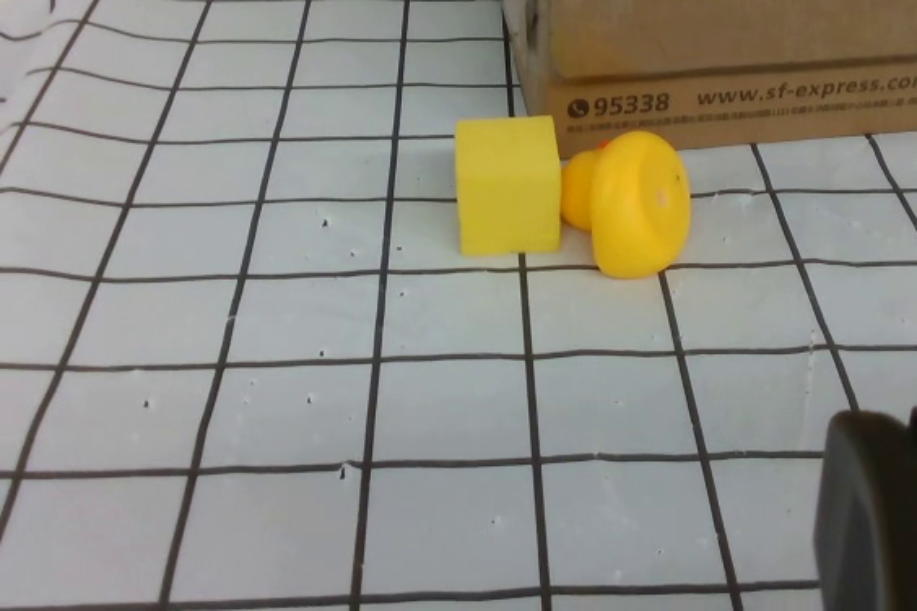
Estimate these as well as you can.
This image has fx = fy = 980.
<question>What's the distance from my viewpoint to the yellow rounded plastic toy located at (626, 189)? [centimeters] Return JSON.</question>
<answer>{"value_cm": 31.9}</answer>
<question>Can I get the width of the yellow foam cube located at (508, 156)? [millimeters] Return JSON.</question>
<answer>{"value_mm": 35}</answer>
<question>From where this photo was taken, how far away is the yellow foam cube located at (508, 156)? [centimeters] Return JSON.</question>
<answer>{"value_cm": 33.3}</answer>
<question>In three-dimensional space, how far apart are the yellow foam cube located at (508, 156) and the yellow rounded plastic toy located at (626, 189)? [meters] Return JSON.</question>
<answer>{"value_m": 0.043}</answer>
